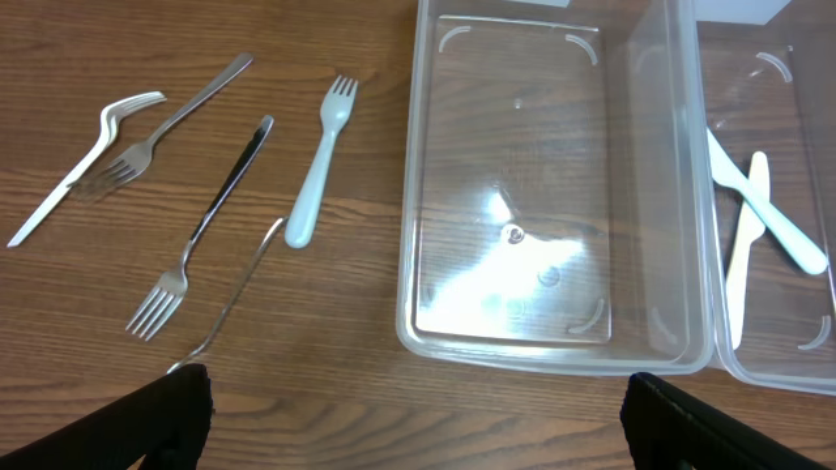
To line the pale utensil @ (126, 106) up horizontally with the white plastic utensil @ (807, 255) in the image, which way should it not slide, right or left?
Answer:
Left.
On a round trip from its current spot to the pale utensil @ (126, 106) and back, does the gripper's return leg head left in the camera view?
Answer:
No.
With the camera turning leftward, would whatever is at the centre of the current view leave the shot earlier or later than the white plastic utensil @ (807, 255)?
Answer:
Later.
